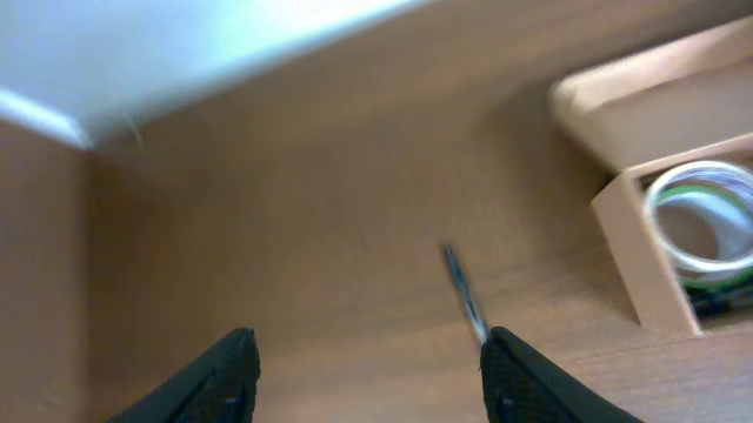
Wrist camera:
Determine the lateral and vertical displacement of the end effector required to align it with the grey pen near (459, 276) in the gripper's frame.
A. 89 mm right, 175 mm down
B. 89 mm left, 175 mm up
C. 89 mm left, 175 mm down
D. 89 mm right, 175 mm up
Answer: A. 89 mm right, 175 mm down
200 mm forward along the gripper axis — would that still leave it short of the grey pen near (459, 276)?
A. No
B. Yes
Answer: B. Yes
